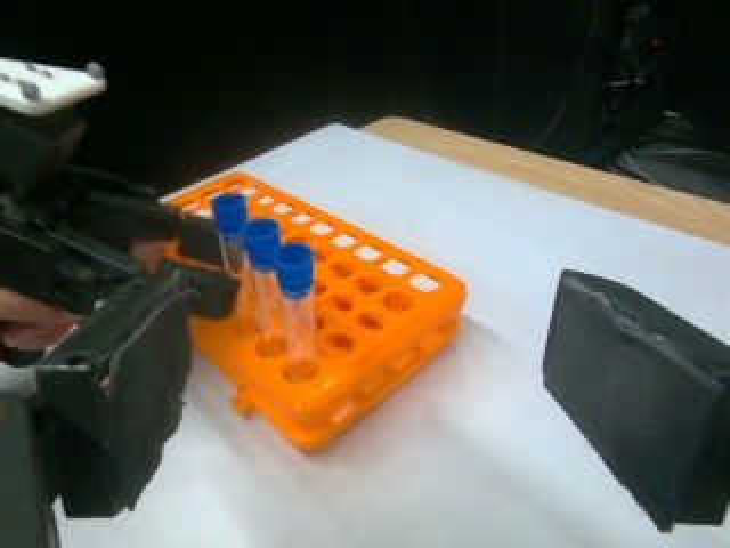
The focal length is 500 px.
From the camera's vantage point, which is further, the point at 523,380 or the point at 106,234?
the point at 523,380

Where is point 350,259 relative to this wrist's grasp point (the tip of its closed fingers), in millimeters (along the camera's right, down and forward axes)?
(-8, -15, 191)

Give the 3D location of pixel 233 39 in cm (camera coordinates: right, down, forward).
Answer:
(-30.6, -54.5, 112.5)

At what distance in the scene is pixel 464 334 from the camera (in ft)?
1.03

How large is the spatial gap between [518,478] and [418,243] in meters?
0.20

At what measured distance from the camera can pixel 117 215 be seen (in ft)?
0.82

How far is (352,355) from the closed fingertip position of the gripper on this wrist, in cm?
13.3

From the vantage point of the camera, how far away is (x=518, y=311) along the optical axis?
32.8 cm

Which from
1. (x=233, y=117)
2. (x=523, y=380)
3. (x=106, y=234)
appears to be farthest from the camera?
(x=233, y=117)

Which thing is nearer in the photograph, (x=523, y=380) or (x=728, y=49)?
(x=523, y=380)

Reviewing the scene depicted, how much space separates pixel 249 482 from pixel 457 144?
451mm

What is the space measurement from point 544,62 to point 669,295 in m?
1.23

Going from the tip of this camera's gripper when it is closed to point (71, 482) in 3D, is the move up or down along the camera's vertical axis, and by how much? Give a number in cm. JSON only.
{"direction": "down", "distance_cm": 2.3}

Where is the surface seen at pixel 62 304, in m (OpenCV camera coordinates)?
(-0.130, 0.013, 0.202)

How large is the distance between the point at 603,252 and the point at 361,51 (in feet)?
4.26

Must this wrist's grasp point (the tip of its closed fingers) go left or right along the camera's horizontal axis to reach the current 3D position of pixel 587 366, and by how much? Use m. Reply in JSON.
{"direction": "right", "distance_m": 0.040}

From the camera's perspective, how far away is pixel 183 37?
3.340ft

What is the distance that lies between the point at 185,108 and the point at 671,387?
3.827 feet

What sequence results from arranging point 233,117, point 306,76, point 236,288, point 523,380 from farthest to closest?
point 306,76, point 233,117, point 523,380, point 236,288

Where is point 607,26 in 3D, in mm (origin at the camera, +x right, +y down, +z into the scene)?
(630, -648, 1351)

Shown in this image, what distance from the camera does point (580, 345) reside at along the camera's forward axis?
3.57 inches

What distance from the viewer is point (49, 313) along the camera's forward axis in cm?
22.9

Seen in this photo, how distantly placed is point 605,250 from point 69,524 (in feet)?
1.23

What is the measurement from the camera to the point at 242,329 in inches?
10.34

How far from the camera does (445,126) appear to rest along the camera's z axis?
1589mm

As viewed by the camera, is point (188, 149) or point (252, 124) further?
point (252, 124)

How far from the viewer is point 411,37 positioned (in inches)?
58.02
